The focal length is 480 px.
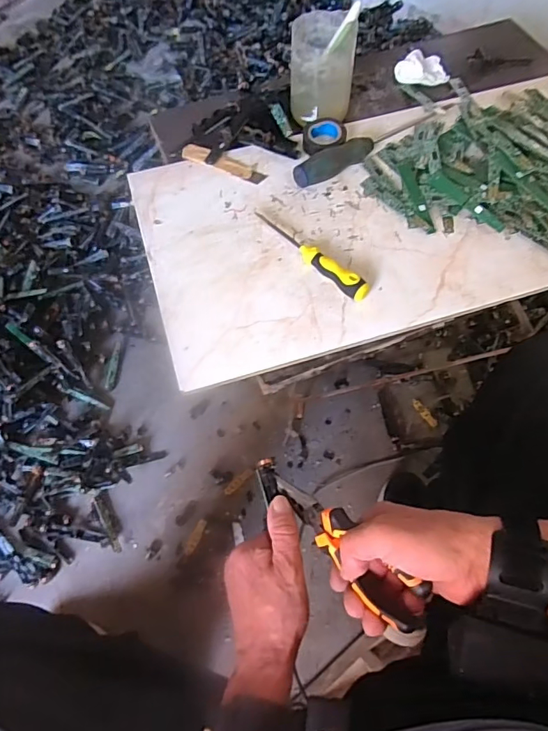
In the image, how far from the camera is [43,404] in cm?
86.3

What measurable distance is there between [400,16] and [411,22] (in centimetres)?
3.4

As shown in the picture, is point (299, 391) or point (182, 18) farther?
point (182, 18)

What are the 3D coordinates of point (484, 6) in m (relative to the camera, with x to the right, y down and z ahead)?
(0.485, -0.827, 1.108)

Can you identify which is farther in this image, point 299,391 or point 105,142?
point 105,142

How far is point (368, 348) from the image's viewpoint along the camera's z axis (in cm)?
47.4

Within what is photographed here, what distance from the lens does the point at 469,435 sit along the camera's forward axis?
490mm

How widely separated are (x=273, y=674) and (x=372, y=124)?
578 mm

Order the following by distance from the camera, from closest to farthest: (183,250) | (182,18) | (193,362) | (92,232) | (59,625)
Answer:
1. (59,625)
2. (193,362)
3. (183,250)
4. (92,232)
5. (182,18)

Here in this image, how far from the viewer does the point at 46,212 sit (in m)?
1.037

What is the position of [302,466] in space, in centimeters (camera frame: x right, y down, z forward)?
(5.0, 17.8, 84.9)

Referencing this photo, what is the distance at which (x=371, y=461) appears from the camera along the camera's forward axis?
0.849 m

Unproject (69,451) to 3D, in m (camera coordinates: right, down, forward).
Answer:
(-0.352, 0.148, 0.826)

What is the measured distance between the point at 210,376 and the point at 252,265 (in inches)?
5.14

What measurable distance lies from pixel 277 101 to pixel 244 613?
556 millimetres

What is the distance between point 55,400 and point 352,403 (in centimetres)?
55.0

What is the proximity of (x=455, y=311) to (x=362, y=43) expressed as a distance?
1.101 m

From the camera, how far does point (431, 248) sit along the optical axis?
511mm

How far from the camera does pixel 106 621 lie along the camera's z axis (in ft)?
2.464

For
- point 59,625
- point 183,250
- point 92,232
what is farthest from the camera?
point 92,232

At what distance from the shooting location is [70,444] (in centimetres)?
82.8

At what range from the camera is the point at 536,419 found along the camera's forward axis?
431mm

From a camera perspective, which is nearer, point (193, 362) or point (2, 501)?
point (193, 362)
